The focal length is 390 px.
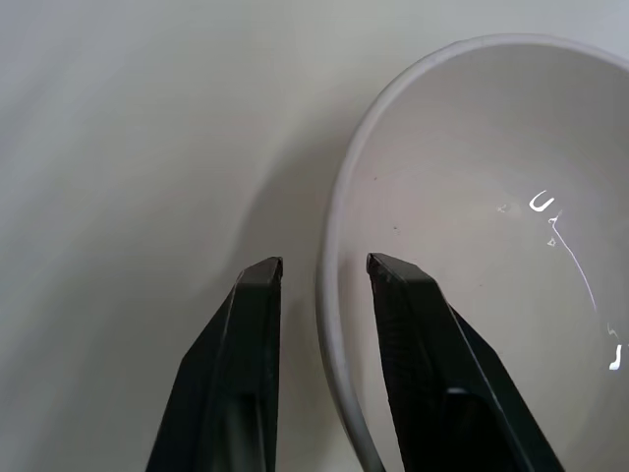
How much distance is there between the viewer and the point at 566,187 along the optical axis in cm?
13.5

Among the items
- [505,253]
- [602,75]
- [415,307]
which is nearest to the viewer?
[415,307]

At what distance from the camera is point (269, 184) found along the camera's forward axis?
131 mm

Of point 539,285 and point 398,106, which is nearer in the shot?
point 398,106

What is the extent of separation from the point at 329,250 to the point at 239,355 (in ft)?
0.086

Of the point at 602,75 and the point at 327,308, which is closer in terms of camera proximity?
the point at 327,308

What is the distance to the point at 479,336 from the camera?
0.066 meters

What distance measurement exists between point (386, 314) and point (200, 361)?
3.8 centimetres

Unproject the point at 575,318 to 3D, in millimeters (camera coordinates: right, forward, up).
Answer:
(96, 139, -30)

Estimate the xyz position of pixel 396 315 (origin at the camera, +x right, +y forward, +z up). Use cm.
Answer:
(1.7, 7.5, -1.5)

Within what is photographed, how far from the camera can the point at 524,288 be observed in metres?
0.136

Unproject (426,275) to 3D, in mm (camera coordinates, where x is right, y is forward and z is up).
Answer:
(23, 77, -8)

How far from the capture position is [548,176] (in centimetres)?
13.4

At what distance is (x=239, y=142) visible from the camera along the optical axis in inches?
5.27

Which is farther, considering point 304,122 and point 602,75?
point 304,122

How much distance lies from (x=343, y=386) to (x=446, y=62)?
7.5 centimetres

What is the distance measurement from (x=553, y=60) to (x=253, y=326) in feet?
0.345

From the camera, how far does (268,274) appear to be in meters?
0.078

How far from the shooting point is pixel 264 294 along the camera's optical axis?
0.072m

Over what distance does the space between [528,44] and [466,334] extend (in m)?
0.078

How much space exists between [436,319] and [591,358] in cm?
10.9

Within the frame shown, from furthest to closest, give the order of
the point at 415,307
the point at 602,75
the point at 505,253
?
the point at 505,253 > the point at 602,75 > the point at 415,307

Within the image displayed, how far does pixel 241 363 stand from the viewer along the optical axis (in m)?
0.062
